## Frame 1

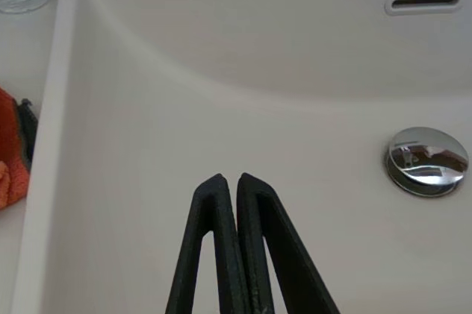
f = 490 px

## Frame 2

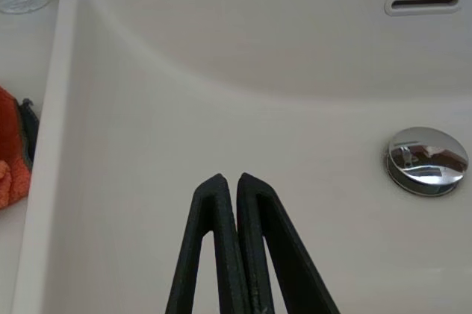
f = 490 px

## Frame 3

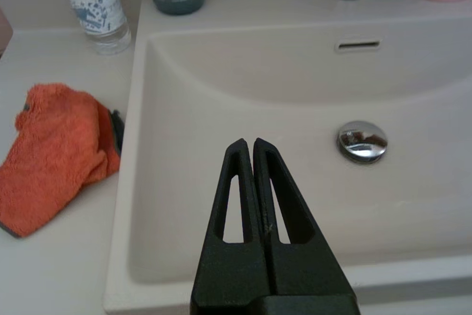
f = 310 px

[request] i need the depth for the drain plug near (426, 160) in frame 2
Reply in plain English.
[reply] Along the camera's viewing axis, the drain plug near (426, 160) in frame 2 is 16.5 inches out.
